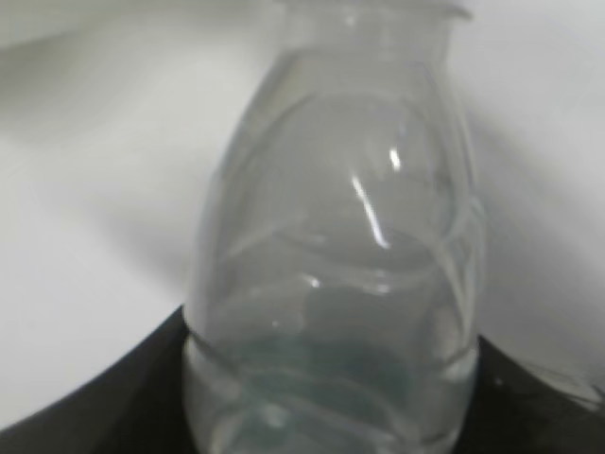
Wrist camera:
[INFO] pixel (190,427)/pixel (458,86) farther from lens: pixel (458,86)
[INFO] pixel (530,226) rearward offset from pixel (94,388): 6.4 centimeters
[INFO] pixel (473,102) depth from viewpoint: 13.2 centimeters
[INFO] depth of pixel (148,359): 8.8 centimeters
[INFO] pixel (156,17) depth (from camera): 13.3 centimeters
